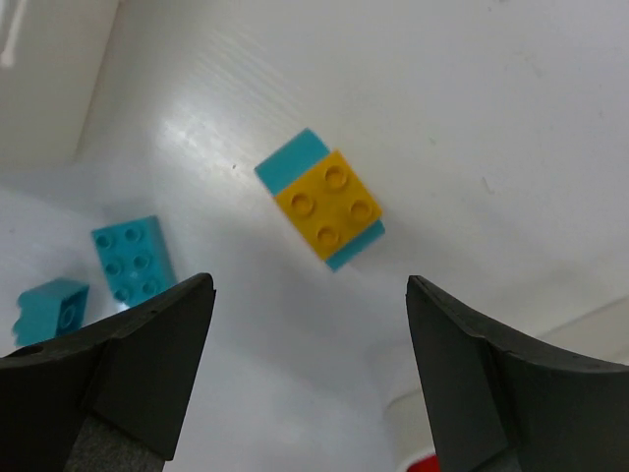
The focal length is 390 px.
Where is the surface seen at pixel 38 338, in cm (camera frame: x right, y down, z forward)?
(-15.4, 5.7, 20.7)

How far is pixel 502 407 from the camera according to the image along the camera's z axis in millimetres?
68

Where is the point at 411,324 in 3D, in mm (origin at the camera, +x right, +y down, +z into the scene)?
(32, 33, 140)

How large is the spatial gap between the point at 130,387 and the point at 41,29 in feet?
0.509

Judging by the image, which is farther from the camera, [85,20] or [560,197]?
[560,197]

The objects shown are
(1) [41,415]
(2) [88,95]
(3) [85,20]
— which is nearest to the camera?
(1) [41,415]

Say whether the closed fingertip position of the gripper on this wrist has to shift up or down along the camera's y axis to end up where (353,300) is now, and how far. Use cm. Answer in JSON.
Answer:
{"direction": "down", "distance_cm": 2.5}

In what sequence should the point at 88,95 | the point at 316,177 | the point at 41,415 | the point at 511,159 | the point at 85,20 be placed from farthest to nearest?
1. the point at 511,159
2. the point at 88,95
3. the point at 85,20
4. the point at 316,177
5. the point at 41,415

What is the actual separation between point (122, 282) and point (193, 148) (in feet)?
0.287

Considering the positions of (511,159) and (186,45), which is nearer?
(186,45)

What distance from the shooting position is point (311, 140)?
0.170m

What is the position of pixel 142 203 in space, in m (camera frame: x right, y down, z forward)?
(-0.109, -0.018, 0.232)

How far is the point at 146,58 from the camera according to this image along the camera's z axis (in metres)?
0.222

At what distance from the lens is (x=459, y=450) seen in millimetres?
90

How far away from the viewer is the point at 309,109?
234 mm

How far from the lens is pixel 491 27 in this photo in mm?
238

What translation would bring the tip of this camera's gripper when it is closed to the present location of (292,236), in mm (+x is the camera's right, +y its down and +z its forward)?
(-14, -17, 94)

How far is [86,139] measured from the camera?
0.736 ft

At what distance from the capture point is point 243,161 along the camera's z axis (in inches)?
9.23

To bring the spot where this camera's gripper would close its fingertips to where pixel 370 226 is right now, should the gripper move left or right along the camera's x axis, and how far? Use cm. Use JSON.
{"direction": "right", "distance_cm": 2.6}

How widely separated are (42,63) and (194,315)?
0.432 ft

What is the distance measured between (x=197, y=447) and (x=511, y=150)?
0.937ft

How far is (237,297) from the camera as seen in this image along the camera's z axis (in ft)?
0.803

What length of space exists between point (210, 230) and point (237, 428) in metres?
0.134

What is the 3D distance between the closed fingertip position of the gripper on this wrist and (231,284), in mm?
109

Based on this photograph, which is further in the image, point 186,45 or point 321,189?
point 186,45

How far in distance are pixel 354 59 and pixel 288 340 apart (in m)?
0.181
